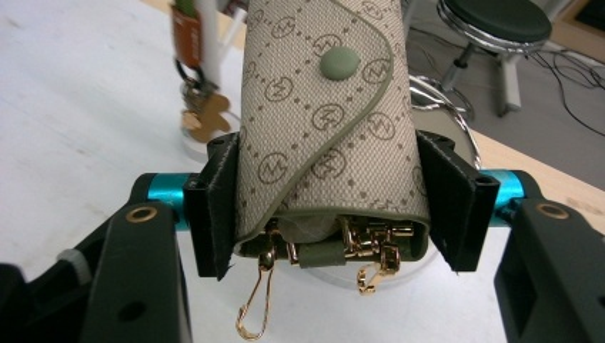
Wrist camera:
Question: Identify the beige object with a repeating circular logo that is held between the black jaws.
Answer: It is a key case or small pouch with a snap flap.

Question: Tell me the distance from the camera to the green snap button at x=340, y=65.
Answer: 9.2 centimeters

Question: depth from camera for the pouch at x=324, y=107
Answer: 9.2 centimeters

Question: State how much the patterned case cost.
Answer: The photo can't show its price.

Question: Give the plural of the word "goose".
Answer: The plural of "goose" is "geese".

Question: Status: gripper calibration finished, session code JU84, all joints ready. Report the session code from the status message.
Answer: JU84

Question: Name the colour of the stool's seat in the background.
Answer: Dark green

Question: Width of the green snap button at x=340, y=65 please.
Answer: 1.1 centimeters

